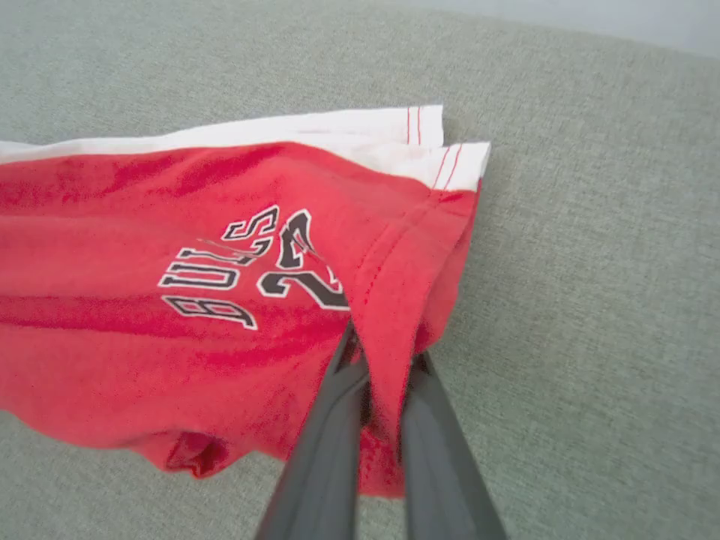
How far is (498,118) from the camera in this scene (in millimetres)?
192

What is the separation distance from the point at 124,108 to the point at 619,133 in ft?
0.979

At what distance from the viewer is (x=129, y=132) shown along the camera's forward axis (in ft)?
0.786

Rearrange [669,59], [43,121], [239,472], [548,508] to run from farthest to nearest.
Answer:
[43,121] > [669,59] > [239,472] > [548,508]

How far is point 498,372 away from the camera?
144 mm

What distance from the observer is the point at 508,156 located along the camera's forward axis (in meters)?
0.181

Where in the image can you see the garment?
(130, 300)

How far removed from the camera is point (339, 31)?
0.251 m

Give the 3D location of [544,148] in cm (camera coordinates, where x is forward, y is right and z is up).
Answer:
(17.9, 9.2, 6.1)

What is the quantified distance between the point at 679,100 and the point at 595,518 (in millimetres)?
202

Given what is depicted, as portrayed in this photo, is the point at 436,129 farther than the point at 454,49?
No

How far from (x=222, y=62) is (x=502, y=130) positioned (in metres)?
0.193

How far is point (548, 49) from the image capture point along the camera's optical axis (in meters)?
0.207

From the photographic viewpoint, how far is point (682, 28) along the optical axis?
0.819ft

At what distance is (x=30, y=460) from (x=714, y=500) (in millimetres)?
284

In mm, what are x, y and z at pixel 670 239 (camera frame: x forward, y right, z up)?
(150, 134, 13)

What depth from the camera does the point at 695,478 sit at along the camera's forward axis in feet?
0.393

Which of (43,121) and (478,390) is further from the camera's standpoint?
(43,121)
